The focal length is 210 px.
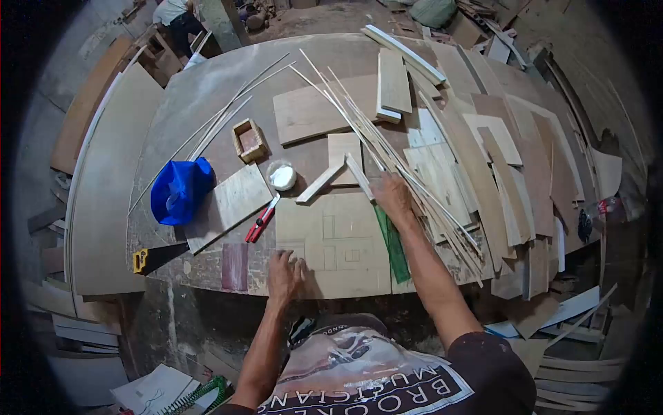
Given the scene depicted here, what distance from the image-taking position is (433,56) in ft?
2.518

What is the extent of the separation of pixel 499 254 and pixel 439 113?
56.5cm

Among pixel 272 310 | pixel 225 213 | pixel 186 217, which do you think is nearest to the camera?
pixel 272 310

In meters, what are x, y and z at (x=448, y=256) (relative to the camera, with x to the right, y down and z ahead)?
(0.360, 0.142, 0.617)

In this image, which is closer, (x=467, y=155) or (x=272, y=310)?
(x=272, y=310)

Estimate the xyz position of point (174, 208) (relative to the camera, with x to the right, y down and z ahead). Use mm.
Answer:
(-538, -16, 546)

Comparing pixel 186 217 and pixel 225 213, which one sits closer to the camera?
pixel 186 217

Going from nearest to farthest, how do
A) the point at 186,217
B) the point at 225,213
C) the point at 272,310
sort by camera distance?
the point at 272,310, the point at 186,217, the point at 225,213

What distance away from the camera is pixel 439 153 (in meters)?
0.656

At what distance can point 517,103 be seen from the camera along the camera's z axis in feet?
2.195

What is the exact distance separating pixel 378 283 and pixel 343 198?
10.75 inches

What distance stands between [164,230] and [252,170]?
0.459 m

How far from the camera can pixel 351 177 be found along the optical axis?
2.110 feet

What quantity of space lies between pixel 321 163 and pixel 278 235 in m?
0.263

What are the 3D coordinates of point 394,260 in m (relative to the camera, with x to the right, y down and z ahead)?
(0.169, 0.140, 0.605)

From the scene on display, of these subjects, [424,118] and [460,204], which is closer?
[460,204]

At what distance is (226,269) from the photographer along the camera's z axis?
0.614m

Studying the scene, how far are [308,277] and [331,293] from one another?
8.2 centimetres

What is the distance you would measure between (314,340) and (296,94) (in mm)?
786

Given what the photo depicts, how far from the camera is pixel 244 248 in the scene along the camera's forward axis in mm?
627

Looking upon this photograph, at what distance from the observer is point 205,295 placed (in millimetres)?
1255

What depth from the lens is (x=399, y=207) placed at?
1.600ft

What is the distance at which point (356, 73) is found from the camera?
767 millimetres
